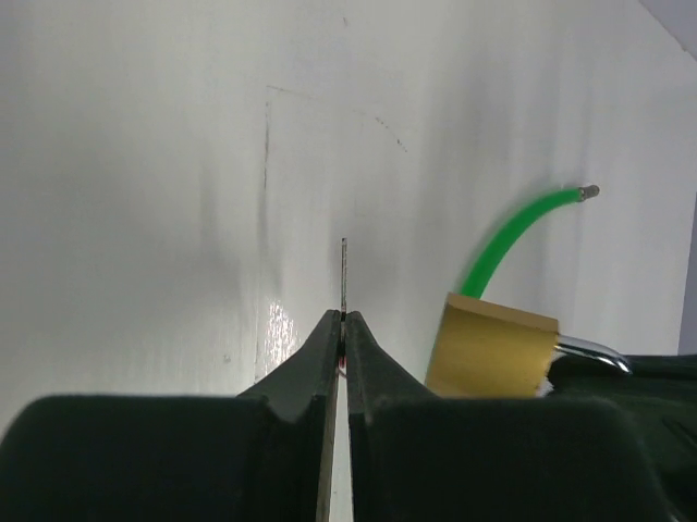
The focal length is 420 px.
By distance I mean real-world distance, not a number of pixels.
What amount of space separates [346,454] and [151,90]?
7.15 inches

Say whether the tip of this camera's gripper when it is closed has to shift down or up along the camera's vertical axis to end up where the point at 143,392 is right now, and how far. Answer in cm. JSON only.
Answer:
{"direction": "down", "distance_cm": 2.6}

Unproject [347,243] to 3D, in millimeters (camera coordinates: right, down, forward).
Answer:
(-1, -12, 201)

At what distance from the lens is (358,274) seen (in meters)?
0.206

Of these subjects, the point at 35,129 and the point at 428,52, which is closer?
the point at 35,129

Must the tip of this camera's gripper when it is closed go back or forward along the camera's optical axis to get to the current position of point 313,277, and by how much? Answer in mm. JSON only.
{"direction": "forward", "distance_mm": 42}

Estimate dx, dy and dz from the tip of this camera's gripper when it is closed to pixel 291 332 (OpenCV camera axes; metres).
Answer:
(-0.022, 0.010, 0.037)

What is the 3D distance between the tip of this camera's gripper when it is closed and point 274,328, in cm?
4.4

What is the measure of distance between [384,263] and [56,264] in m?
0.138

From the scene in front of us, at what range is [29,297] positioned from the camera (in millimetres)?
129

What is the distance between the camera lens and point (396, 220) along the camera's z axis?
0.218 metres

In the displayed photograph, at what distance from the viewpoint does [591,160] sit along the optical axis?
13.41 inches

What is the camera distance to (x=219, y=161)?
0.161 metres

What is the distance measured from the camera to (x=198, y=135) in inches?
6.11

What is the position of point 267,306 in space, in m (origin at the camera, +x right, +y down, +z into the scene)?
(-0.035, 0.016, 0.178)

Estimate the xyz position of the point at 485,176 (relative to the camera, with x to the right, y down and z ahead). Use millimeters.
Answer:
(82, -56, 259)

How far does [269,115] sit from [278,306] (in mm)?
79

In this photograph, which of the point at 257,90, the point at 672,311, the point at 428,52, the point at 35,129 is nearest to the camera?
the point at 35,129

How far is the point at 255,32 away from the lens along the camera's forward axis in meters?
0.165

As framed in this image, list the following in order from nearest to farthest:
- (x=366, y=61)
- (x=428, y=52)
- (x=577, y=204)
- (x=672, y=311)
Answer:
1. (x=366, y=61)
2. (x=428, y=52)
3. (x=577, y=204)
4. (x=672, y=311)

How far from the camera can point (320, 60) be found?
183 millimetres

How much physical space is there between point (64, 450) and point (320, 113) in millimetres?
174

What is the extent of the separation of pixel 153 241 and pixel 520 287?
23.8 cm

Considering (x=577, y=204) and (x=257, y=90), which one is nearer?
(x=257, y=90)

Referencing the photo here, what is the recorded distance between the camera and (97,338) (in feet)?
0.464

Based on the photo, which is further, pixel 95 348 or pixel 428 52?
pixel 428 52

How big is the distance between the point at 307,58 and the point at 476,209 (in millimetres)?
134
